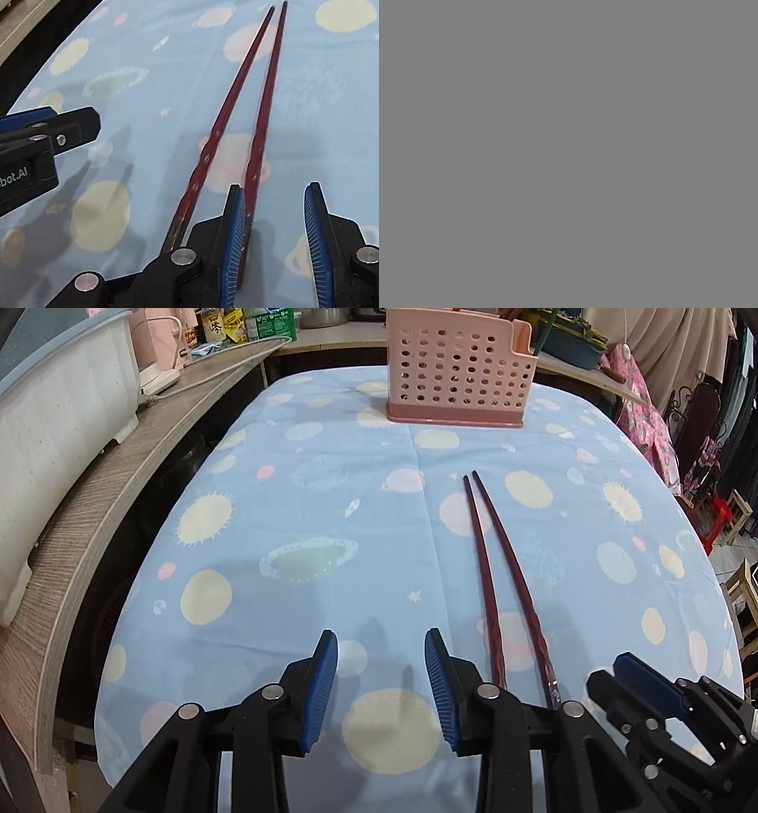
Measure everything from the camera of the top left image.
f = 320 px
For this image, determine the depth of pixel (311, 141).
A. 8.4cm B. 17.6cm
B
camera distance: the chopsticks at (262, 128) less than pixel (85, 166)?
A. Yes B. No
A
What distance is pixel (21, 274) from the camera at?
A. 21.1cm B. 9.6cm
A
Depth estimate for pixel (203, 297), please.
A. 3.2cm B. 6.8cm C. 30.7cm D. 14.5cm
B
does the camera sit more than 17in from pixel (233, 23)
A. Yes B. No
B
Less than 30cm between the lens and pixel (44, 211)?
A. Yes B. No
A
